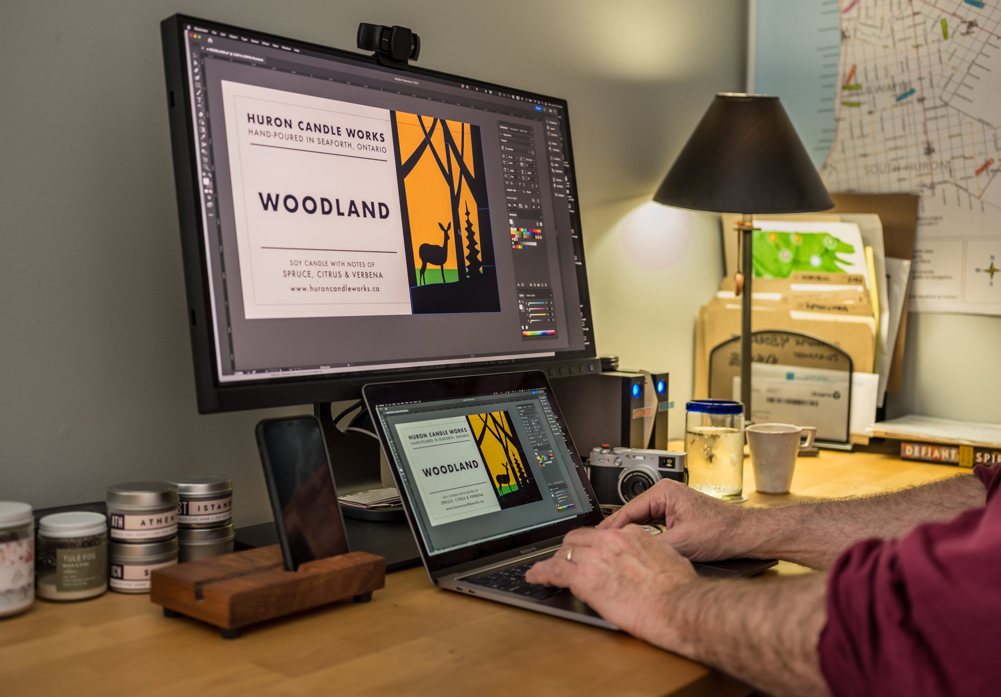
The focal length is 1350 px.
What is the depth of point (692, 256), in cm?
245.4
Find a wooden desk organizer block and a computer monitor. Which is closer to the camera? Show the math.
Wooden desk organizer block: pixel (261, 587), depth ≈ 124.2 cm
Computer monitor: pixel (365, 219), depth ≈ 148.3 cm
Comparison: 124.2 < 148.3
Closer: wooden desk organizer block
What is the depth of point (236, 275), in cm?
136.0
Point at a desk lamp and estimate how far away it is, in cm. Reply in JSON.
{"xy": [744, 183], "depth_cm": 211.0}
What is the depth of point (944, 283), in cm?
231.2
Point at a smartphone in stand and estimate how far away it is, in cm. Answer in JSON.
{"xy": [300, 490], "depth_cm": 133.2}
